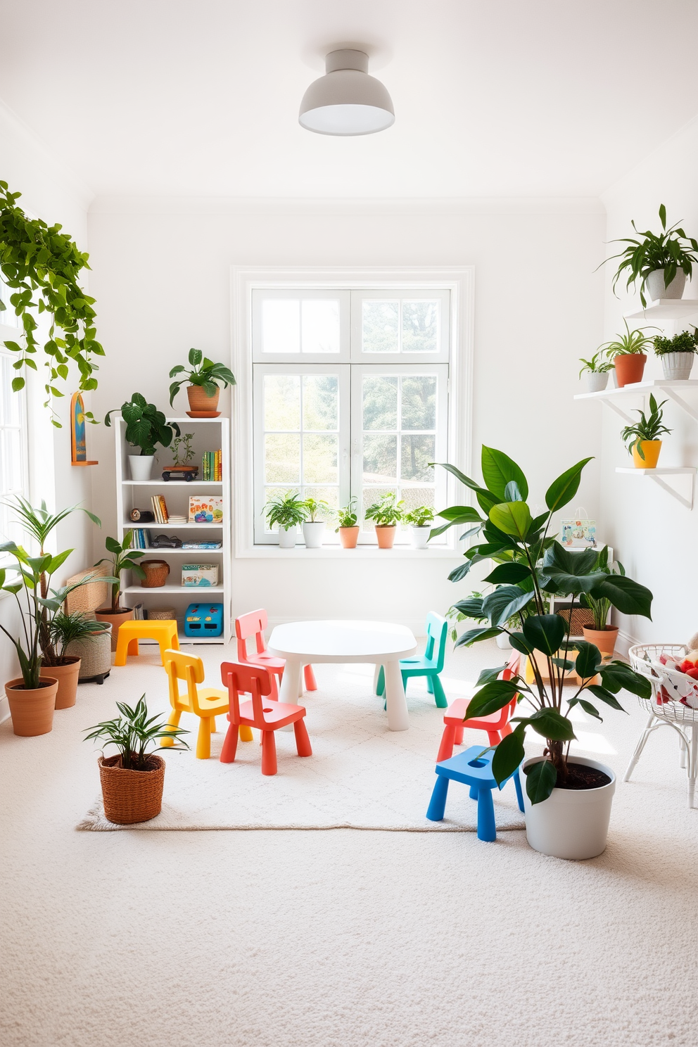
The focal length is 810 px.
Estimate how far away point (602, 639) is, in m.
4.809
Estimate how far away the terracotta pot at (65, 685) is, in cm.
410.9
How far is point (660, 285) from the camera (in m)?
3.805
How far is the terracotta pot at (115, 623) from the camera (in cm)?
509.8
